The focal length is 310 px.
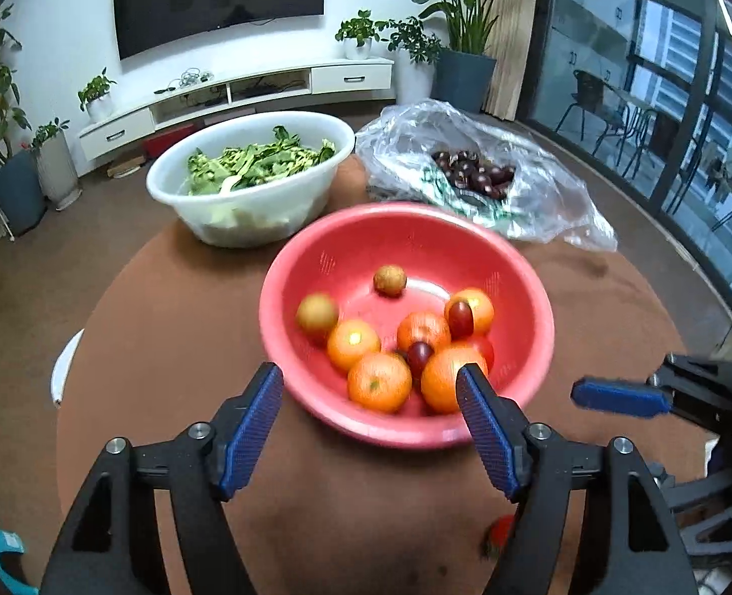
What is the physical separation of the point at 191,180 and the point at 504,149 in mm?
414

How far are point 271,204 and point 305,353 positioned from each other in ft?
0.464

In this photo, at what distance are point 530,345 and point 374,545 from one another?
0.165 metres

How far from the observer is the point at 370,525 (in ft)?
0.514

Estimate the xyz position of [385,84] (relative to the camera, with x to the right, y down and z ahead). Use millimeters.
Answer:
(120, -1336, 1632)

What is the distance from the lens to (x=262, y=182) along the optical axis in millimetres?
302

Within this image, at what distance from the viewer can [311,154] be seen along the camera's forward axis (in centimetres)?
34.6

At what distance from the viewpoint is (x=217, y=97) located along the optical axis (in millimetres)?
1532

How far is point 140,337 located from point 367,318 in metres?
0.217

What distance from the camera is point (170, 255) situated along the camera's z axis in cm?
30.9

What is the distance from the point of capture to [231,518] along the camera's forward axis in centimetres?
15.1

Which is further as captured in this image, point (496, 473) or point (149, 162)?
point (149, 162)

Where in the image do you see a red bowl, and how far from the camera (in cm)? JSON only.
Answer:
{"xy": [329, 247], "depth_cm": 24.9}

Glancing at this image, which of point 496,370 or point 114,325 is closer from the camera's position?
point 496,370

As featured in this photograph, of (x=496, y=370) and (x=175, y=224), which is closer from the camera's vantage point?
(x=496, y=370)

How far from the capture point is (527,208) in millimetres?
315

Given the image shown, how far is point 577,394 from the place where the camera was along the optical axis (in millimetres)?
128

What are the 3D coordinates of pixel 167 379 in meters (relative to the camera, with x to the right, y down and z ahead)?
(-0.163, 0.069, 0.213)
